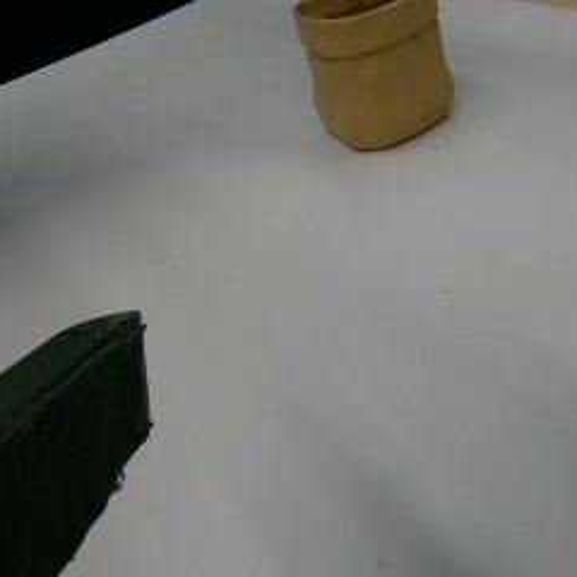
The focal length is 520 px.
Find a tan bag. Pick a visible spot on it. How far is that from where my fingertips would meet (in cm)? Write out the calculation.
Where the fingertips would meet: at (389, 318), depth ≈ 11.2 cm
Tan bag: at (371, 39), depth ≈ 26.5 cm
Forward = object depth − fingertip depth = 26.5 − 11.2 = 15.3 cm
Right of the fingertips ≈ 0.3 cm
Down from the fingertips ≈ -13.3 cm
Straight-line distance = √(forward² + right² + down²) = √(15.3² + 0.3² + (-13.3)²) = 20.3 cm
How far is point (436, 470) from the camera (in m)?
0.17
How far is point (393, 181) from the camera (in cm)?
28.7
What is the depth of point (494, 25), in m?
0.39
